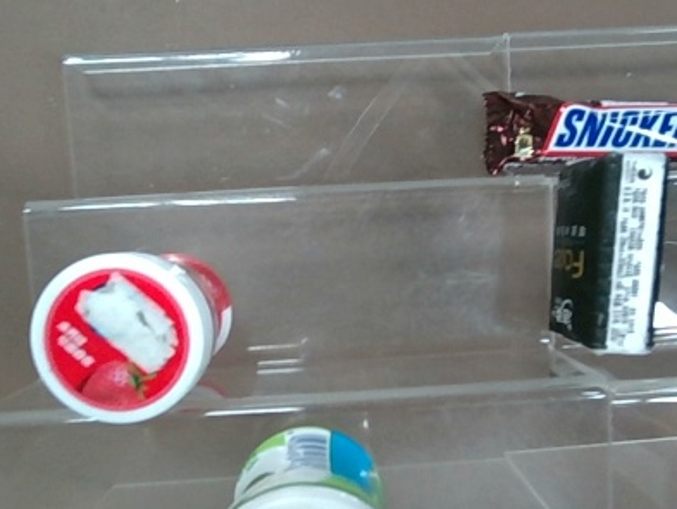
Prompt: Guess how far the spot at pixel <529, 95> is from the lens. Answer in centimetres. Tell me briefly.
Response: 34.7 centimeters from the camera.

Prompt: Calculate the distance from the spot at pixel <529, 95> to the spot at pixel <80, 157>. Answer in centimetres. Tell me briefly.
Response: 24.6 centimeters

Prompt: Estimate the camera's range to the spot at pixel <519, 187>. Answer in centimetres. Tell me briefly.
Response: About 31.1 centimeters from the camera.

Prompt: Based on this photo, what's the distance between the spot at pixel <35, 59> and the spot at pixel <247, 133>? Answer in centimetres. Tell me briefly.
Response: Looks like 12.2 centimeters.

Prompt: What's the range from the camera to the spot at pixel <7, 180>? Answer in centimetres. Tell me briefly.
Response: Somewhere near 37.7 centimeters.

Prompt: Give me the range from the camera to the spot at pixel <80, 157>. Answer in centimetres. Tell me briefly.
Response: It's about 37.7 centimeters away.

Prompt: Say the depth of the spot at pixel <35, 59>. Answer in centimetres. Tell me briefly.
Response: It's roughly 37.7 centimeters from the lens.

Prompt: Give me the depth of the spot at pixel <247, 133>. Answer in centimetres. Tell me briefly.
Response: 38.0 centimeters, roughly.

